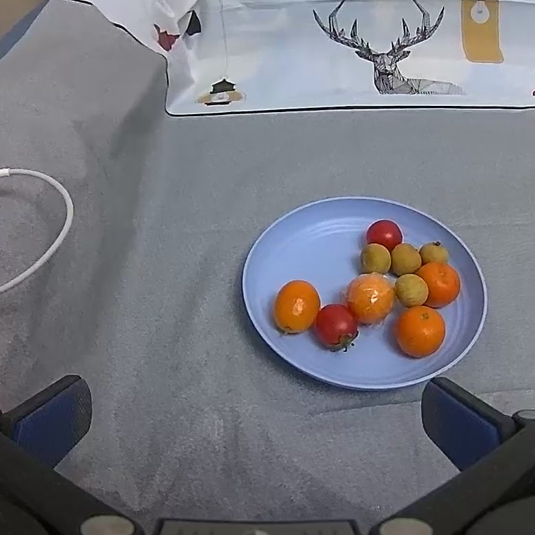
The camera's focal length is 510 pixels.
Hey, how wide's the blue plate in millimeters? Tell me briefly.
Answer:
Width-wise, the blue plate comes in at 194 mm.
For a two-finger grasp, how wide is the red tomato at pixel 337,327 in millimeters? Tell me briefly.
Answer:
Side to side, the width of the red tomato at pixel 337,327 is about 32 mm.
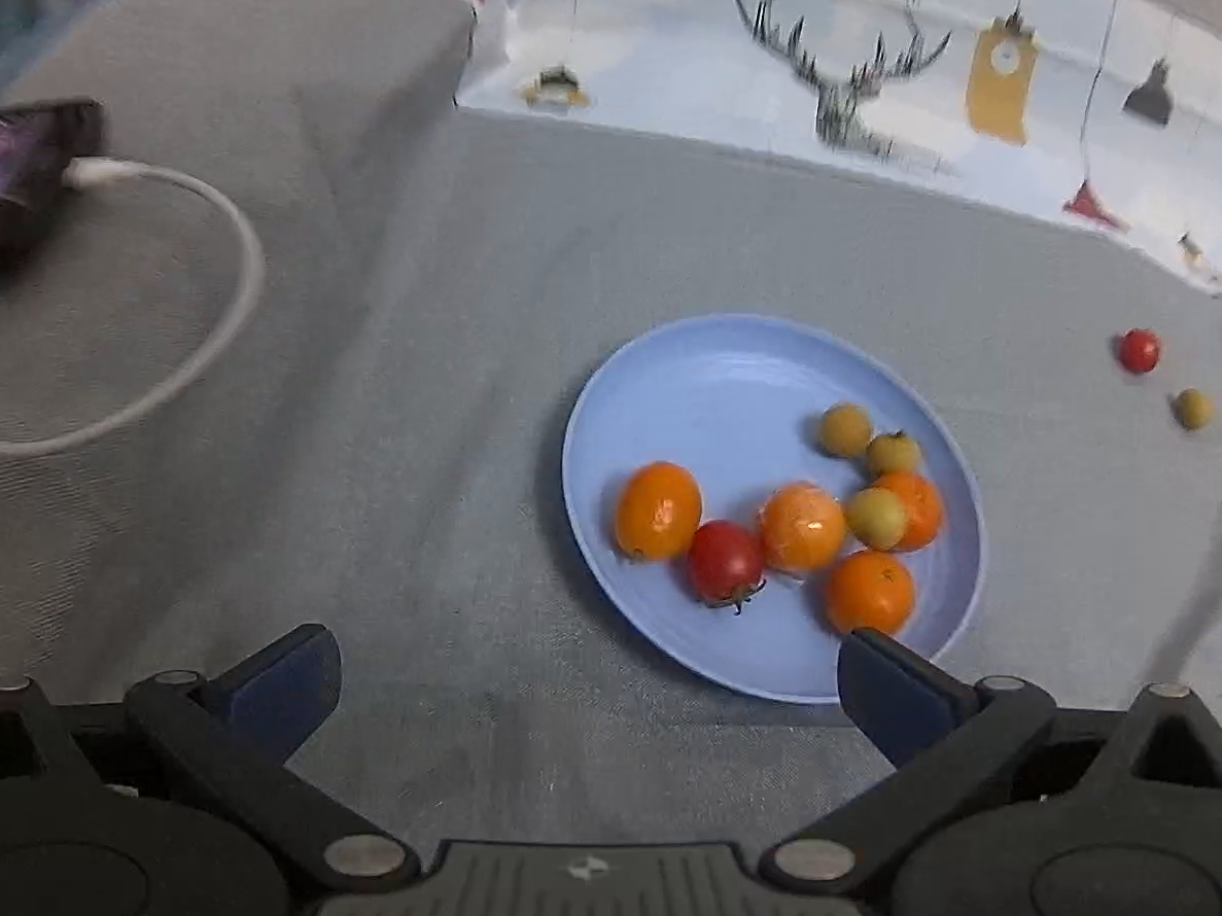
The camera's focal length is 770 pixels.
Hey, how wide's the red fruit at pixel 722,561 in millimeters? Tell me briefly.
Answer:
Width-wise, the red fruit at pixel 722,561 comes in at 30 mm.
